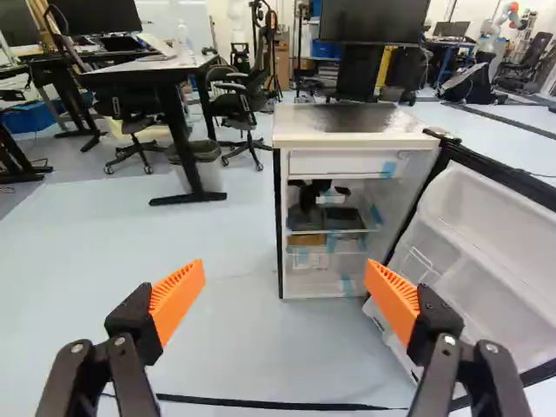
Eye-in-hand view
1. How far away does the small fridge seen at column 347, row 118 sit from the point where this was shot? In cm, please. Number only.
64.6
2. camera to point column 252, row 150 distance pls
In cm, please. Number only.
204.3
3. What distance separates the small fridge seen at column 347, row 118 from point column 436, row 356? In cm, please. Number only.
67.4
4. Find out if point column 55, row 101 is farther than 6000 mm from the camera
No.
